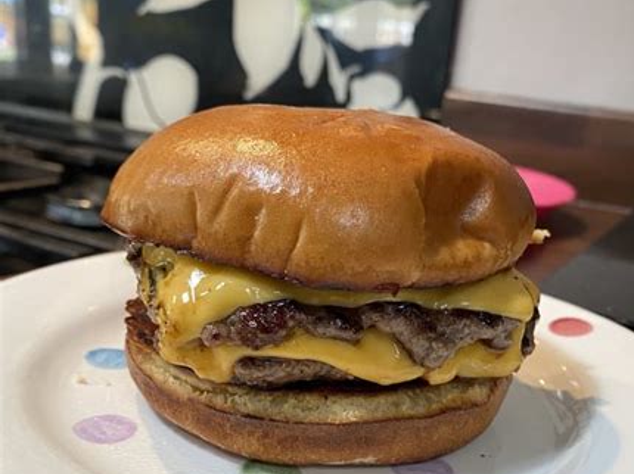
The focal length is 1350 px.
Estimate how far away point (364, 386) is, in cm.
35.1
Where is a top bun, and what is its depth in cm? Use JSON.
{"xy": [326, 196], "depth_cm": 32.9}
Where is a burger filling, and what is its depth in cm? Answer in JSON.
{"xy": [326, 324], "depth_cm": 34.2}
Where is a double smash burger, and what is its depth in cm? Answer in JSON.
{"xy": [325, 283], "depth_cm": 33.1}
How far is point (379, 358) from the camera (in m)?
0.345
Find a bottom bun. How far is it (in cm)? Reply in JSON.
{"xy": [322, 415], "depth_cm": 34.5}
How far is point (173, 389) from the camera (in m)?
0.355
